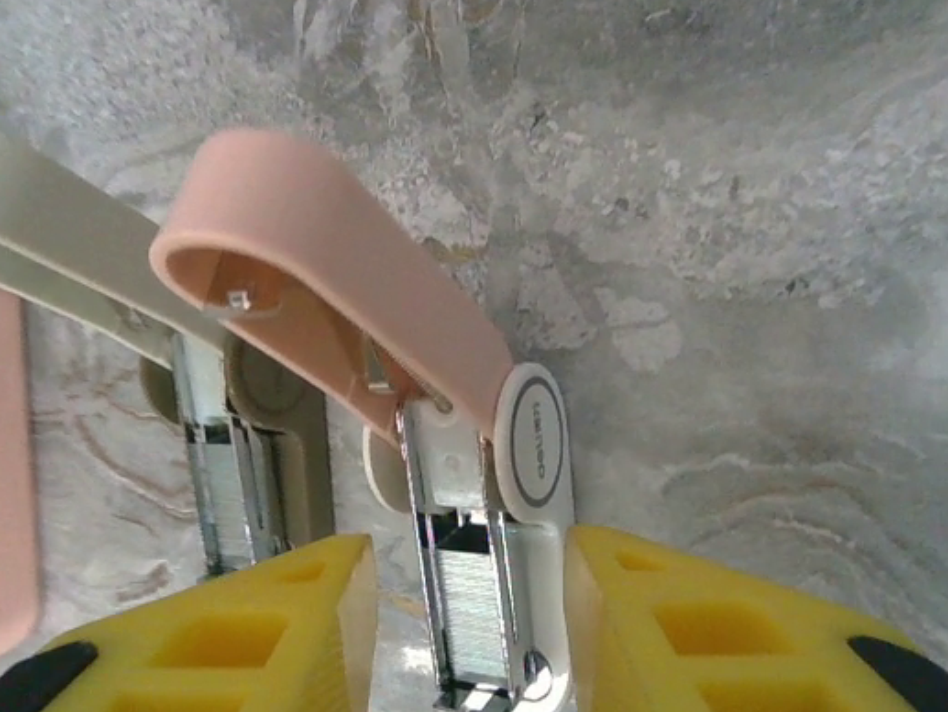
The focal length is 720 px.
What 3D move, in the hand's own frame, puts the fingertips on the pale pink-and-white stapler located at (507, 439)? Round it.
Right by 1 centimeter, up by 1 centimeter and forward by 2 centimeters
